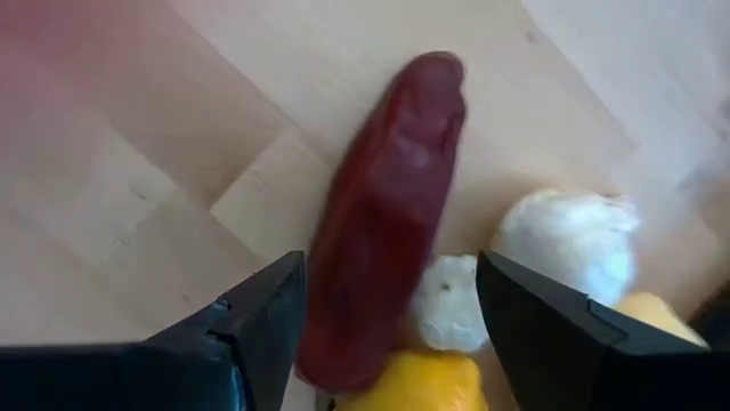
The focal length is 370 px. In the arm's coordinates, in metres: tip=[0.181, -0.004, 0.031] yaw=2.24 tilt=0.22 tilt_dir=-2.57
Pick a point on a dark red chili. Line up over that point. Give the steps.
Dark red chili: pixel (387, 251)
Spot straight below the gripper: (395, 256)
Offset right in the image ~ -0.003 m
Offset up in the image ~ 0.002 m
Image right, in the arm's axes = (cos(yaw), sin(yaw)) = (cos(2.24), sin(2.24)) = (-0.620, 0.784)
Image up, in the arm's axes = (-sin(yaw), cos(yaw)) = (-0.784, -0.620)
Move = offset right * image right + offset up * image up = -0.003 * (-0.620, 0.784) + 0.002 * (-0.784, -0.620) = (0.000, -0.004) m
New position = tip + move = (0.181, -0.004) + (0.000, -0.004) = (0.181, -0.008) m
Distance to move = sqrt(0.000**2 + (-0.004)**2) = 0.004 m
Lined up already (within 0.02 m)? 0.004 < 0.02, so yes
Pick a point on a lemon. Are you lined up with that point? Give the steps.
Lemon: pixel (411, 392)
Spot straight below the gripper: (395, 256)
Offset right in the image ~ 0.005 m
Offset up in the image ~ -0.044 m
Image right, in the arm's axes = (cos(yaw), sin(yaw)) = (cos(2.24), sin(2.24)) = (-0.620, 0.784)
Image up, in the arm's axes = (-sin(yaw), cos(yaw)) = (-0.784, -0.620)
Move = offset right * image right + offset up * image up = 0.005 * (-0.620, 0.784) + (-0.044) * (-0.784, -0.620) = (0.031, 0.031) m
New position = tip + move = (0.181, -0.004) + (0.031, 0.031) = (0.212, 0.027) m
Distance to move = sqrt(0.031**2 + 0.031**2) = 0.044 m
Lined up (within 0.02 m)? 0.044 >= 0.02, so no
